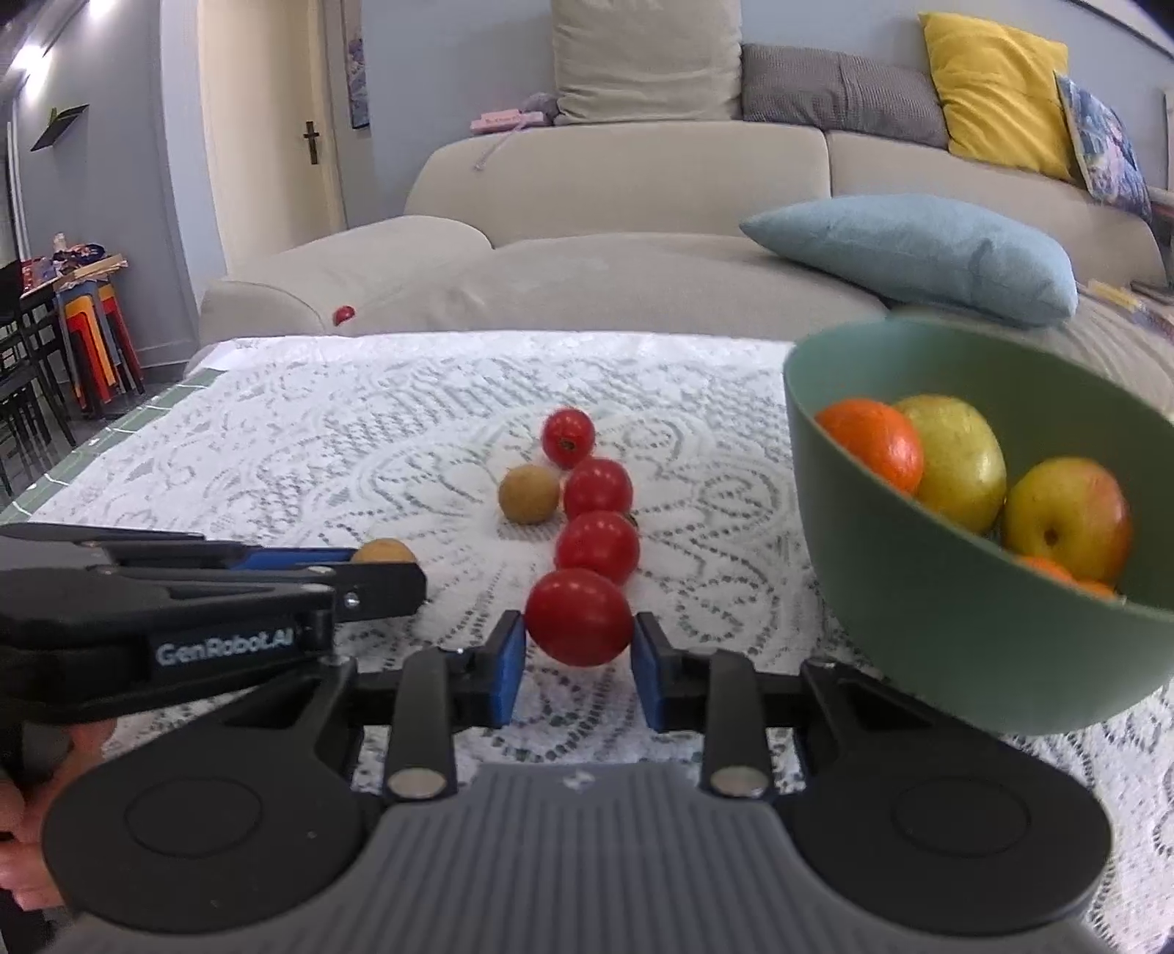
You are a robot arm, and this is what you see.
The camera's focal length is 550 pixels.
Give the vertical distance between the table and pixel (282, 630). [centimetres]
7.2 cm
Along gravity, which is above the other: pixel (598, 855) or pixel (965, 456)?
Pixel (598, 855)
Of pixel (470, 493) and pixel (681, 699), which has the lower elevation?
Pixel (470, 493)
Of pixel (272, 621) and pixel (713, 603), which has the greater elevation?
Pixel (272, 621)
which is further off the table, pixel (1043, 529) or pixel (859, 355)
Pixel (859, 355)
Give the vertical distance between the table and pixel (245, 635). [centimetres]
7.7 cm
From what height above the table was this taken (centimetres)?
14.5 cm
